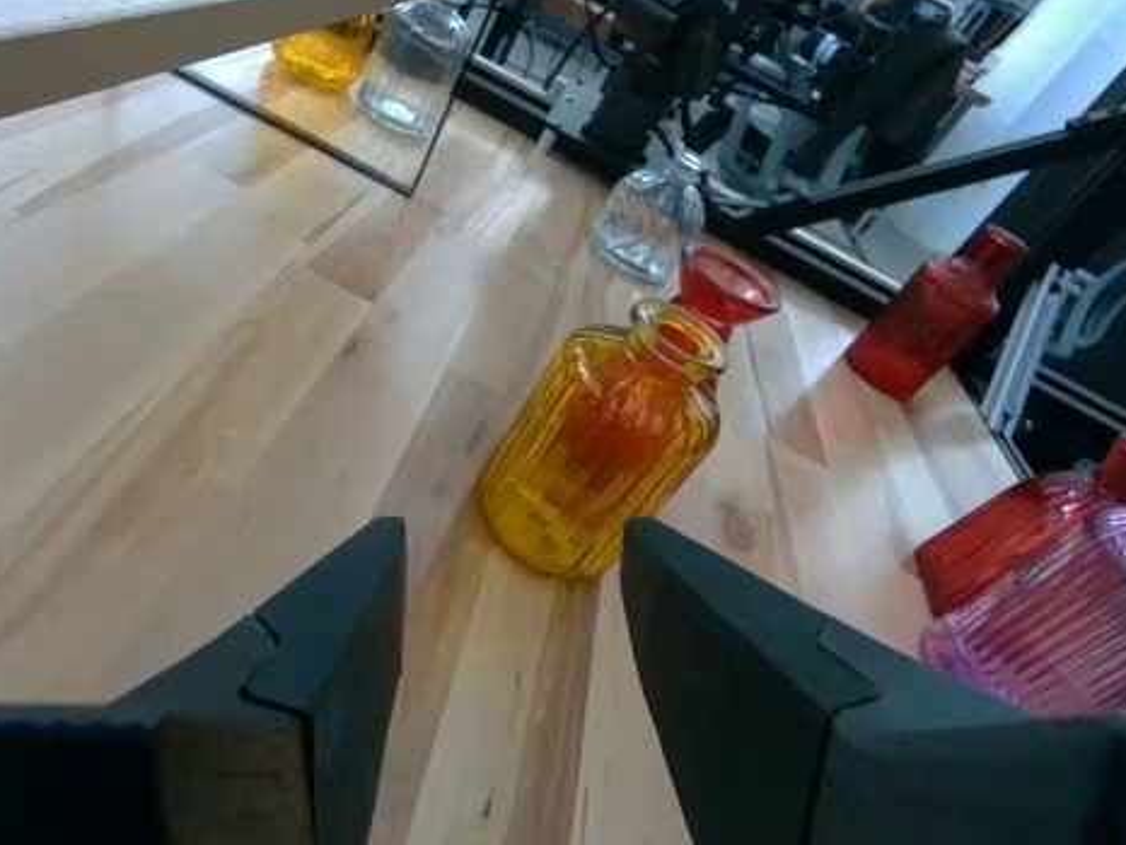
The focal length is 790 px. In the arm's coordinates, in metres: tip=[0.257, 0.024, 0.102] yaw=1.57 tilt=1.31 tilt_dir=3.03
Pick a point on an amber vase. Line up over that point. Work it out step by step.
Amber vase: at (612, 435)
Where the gripper would land: below the picture
Offset right in the picture ~ 0.064 m
Offset up in the picture ~ 0.120 m
Picture right, in the arm's axes = (cos(yaw), sin(yaw)) = (cos(1.57), sin(1.57)) = (0.001, 1.000)
Picture up, in the arm's axes = (-sin(yaw), cos(yaw)) = (-1.000, 0.001)
Move = offset right * picture right + offset up * picture up = 0.064 * (0.001, 1.000) + 0.120 * (-1.000, 0.001) = (-0.120, 0.064) m
Goal = tip + move = (0.257, 0.024) + (-0.120, 0.064) = (0.137, 0.088) m
Length of the move = sqrt((-0.120)**2 + 0.064**2) = 0.136 m
Already lined up (within 0.02 m)? 0.136 >= 0.02, so no
